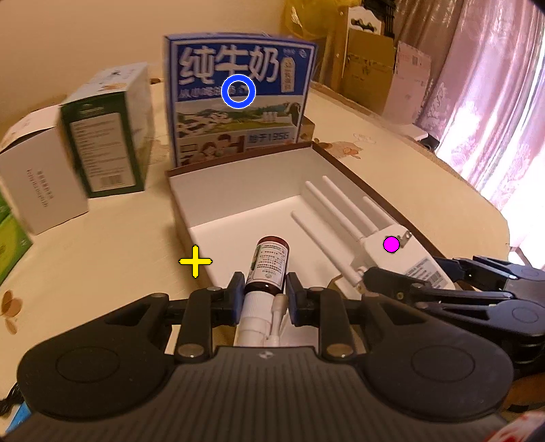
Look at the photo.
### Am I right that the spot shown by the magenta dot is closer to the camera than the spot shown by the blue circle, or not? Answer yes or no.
yes

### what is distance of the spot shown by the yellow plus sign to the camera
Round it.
0.27m

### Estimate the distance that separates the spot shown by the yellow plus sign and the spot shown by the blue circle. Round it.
0.24m

